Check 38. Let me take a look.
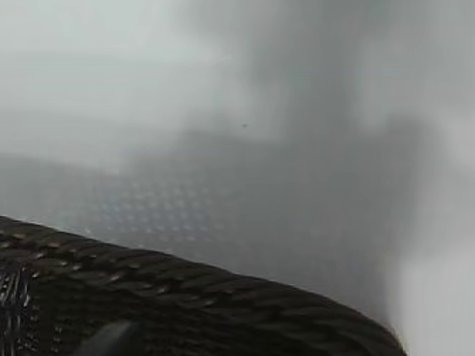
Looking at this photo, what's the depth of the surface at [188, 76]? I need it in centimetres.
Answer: It's 39.6 cm away.
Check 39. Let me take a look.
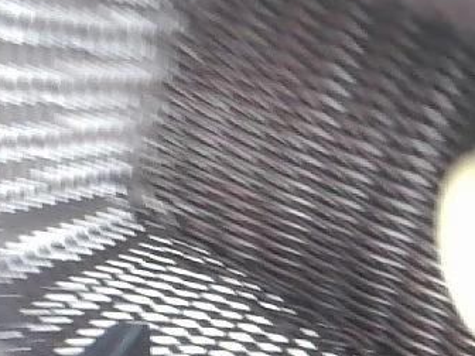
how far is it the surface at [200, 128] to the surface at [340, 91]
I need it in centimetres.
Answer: That's roughly 6.2 cm.
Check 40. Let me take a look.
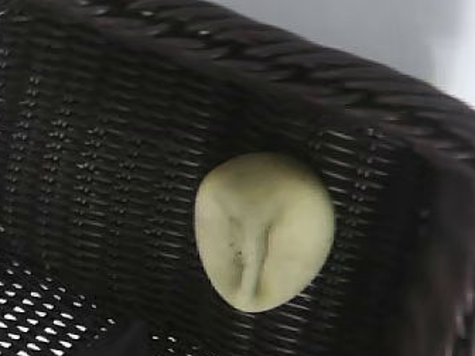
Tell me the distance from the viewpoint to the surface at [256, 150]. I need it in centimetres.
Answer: Somewhere near 31.3 cm.
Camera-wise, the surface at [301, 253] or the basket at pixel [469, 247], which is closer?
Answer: Pretty sure it's the basket at pixel [469, 247].
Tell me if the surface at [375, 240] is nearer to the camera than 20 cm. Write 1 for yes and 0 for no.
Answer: 0
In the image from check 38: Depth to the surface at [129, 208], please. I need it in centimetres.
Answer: Its depth is about 39.7 cm.
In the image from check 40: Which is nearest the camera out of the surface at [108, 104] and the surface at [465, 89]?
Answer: the surface at [465, 89]
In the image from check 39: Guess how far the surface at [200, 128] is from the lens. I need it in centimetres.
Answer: Looks like 28.8 cm.
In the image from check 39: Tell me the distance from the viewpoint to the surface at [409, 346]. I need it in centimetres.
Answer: Roughly 25.2 cm from the viewpoint.
